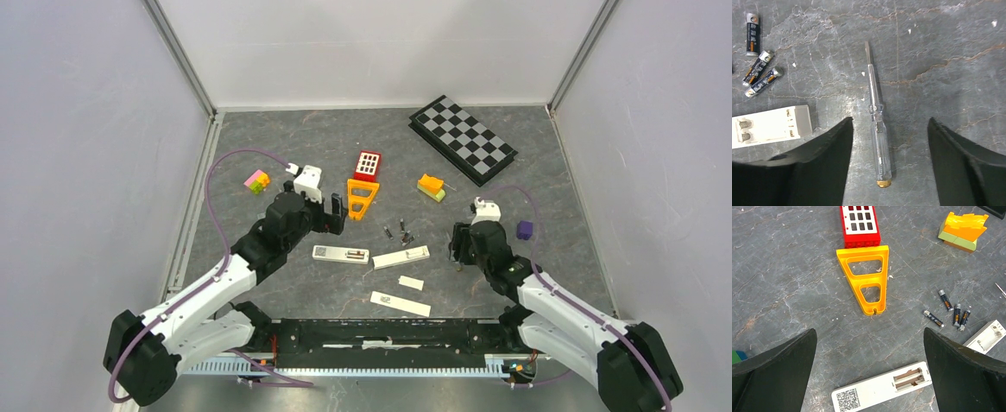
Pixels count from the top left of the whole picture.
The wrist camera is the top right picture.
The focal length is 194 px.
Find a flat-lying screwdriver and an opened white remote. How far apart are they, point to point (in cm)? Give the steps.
Flat-lying screwdriver: at (876, 111), depth ≈ 18.0 cm
Opened white remote: at (757, 127), depth ≈ 18.2 cm
Offset across the image ≈ 11.4 cm
Depth offset = 18.2 − 18.0 = 0.2 cm
Total distance = √(offset across the image² + depth offset²) = √(11.4² + 0.2²) = 11.4 cm
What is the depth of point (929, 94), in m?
0.174
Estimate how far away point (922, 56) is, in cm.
17.4
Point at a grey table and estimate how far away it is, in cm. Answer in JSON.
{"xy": [995, 58], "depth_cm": 16.5}
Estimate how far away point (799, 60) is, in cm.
19.1
